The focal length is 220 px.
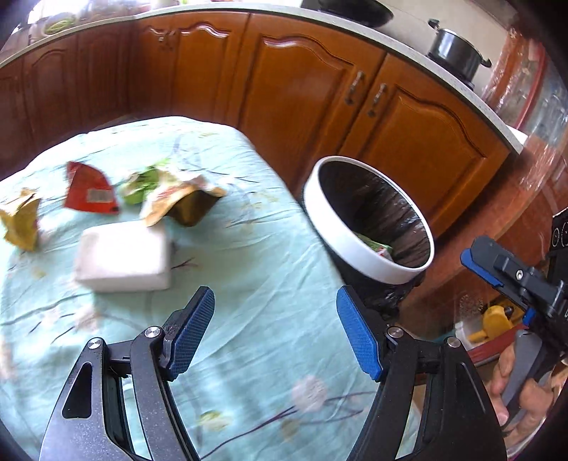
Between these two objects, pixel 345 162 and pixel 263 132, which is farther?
pixel 263 132

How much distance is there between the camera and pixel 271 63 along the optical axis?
560mm

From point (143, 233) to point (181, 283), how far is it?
0.051 m

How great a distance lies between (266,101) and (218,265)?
68.0 cm

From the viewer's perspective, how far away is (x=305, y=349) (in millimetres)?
157

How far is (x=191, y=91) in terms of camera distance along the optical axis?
78.2cm

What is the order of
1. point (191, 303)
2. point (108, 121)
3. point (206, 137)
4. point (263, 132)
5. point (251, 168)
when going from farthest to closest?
1. point (108, 121)
2. point (263, 132)
3. point (206, 137)
4. point (251, 168)
5. point (191, 303)

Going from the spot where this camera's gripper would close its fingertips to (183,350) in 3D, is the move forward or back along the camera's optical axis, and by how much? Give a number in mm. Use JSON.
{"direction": "back", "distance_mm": 58}

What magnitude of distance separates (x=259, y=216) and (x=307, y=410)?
19.0cm

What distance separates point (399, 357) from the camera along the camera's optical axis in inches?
2.29

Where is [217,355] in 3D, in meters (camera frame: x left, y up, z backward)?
(0.040, -0.088, -0.138)

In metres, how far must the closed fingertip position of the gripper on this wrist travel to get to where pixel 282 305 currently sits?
0.054

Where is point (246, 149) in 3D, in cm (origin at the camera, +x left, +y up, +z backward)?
(3.9, 12.3, -30.4)

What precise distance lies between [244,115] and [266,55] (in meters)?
0.258

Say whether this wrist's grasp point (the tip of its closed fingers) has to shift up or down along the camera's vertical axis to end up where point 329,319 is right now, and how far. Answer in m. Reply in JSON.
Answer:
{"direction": "down", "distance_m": 0.042}

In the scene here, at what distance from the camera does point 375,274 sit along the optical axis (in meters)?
0.209

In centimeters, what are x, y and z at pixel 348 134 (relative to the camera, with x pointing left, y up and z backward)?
(-23.2, 30.2, -59.6)

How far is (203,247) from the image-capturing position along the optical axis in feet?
0.631

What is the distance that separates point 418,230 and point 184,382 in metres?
0.357

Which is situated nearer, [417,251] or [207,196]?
[207,196]

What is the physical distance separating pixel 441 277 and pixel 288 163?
0.695m

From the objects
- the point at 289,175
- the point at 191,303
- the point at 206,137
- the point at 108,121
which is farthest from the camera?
the point at 108,121

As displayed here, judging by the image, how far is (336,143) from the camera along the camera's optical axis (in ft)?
2.085

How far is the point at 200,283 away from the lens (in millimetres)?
170

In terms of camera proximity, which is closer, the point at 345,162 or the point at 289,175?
the point at 345,162

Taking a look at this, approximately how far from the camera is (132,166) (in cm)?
23.4

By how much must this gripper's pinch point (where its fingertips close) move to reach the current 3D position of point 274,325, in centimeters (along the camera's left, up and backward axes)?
(-0.1, -3.9, -3.4)
